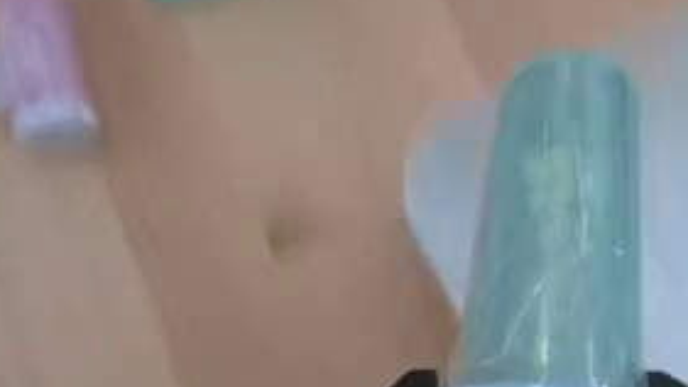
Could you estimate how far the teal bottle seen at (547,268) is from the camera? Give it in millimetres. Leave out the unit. 96
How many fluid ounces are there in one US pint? 16 fluid ounces
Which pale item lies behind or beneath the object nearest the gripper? A whitish, sheet-like item
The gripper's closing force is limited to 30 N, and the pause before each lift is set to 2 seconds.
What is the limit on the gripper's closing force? 30 N
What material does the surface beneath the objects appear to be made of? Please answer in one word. Wood
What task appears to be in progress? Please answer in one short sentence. The gripper appears to be handling a translucent cylindrical object above a surface.
